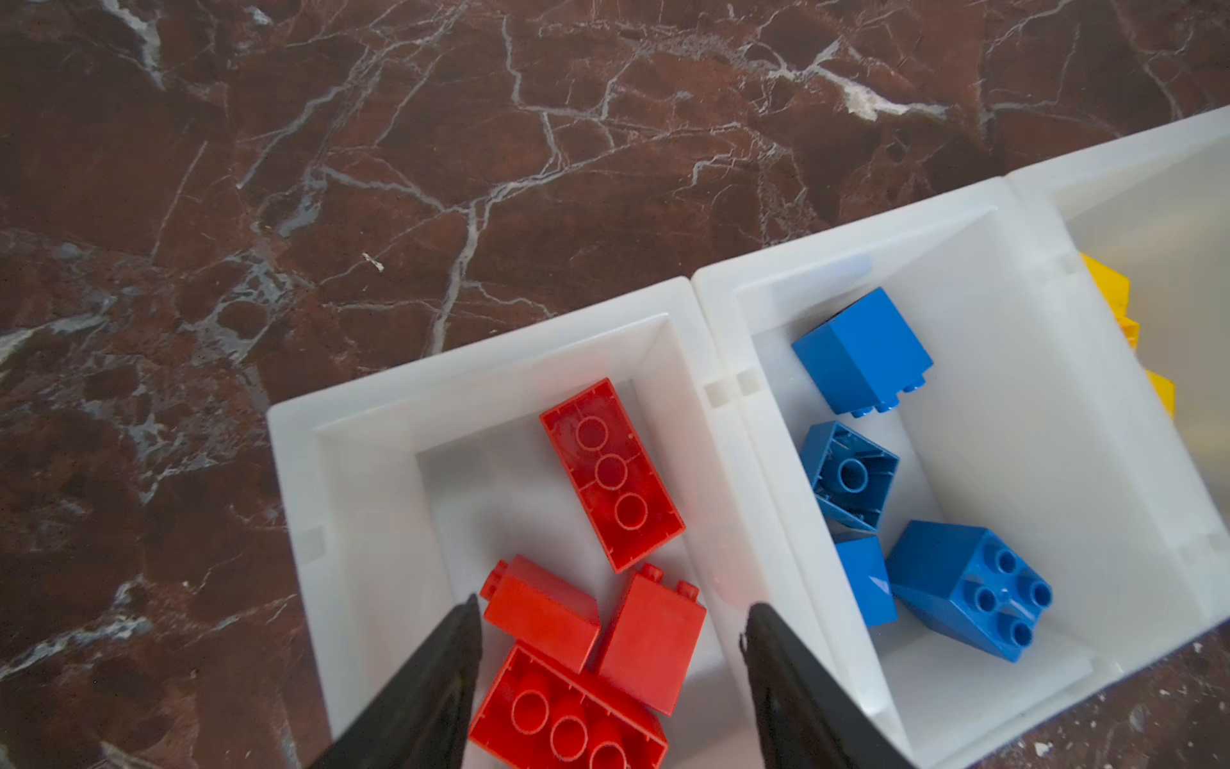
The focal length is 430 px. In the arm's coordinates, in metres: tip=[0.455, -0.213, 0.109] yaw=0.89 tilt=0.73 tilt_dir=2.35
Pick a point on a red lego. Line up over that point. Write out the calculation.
Red lego: pixel (625, 500)
Spot straight below the gripper: (587, 569)
Gap right in the image ~ 0.014 m
Gap up in the image ~ 0.026 m
Image right, in the arm's axes = (cos(yaw), sin(yaw)) = (cos(0.89), sin(0.89)) = (0.629, 0.777)
Image up, in the arm's axes = (-sin(yaw), cos(yaw)) = (-0.777, 0.629)
Move = gap right * image right + gap up * image up = 0.014 * (0.629, 0.777) + 0.026 * (-0.777, 0.629) = (-0.011, 0.027) m
Target = tip + move = (0.455, -0.213) + (-0.011, 0.027) = (0.444, -0.186) m
Distance to move = sqrt((-0.011)**2 + 0.027**2) = 0.029 m
Lined up already (within 0.02 m)? 0.029 >= 0.02, so no
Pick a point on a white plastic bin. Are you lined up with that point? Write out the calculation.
White plastic bin: pixel (1018, 460)
Spot straight below the gripper: (587, 569)
Gap right in the image ~ 0.156 m
Gap up in the image ~ 0.038 m
Image right, in the arm's axes = (cos(yaw), sin(yaw)) = (cos(0.89), sin(0.89)) = (0.629, 0.777)
Image up, in the arm's axes = (-sin(yaw), cos(yaw)) = (-0.777, 0.629)
Move = gap right * image right + gap up * image up = 0.156 * (0.629, 0.777) + 0.038 * (-0.777, 0.629) = (0.069, 0.145) m
Target = tip + move = (0.455, -0.213) + (0.069, 0.145) = (0.524, -0.068) m
Distance to move = sqrt(0.069**2 + 0.145**2) = 0.161 m
Lined up (within 0.02 m)? 0.161 >= 0.02, so no
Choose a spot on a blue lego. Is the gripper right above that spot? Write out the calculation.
Blue lego: pixel (865, 359)
Spot straight below the gripper: (587, 569)
Gap right in the image ~ 0.114 m
Gap up in the image ~ 0.078 m
Image right, in the arm's axes = (cos(yaw), sin(yaw)) = (cos(0.89), sin(0.89)) = (0.629, 0.777)
Image up, in the arm's axes = (-sin(yaw), cos(yaw)) = (-0.777, 0.629)
Move = gap right * image right + gap up * image up = 0.114 * (0.629, 0.777) + 0.078 * (-0.777, 0.629) = (0.011, 0.138) m
Target = tip + move = (0.455, -0.213) + (0.011, 0.138) = (0.466, -0.075) m
Distance to move = sqrt(0.011**2 + 0.138**2) = 0.138 m
Lined up (within 0.02 m)? 0.138 >= 0.02, so no
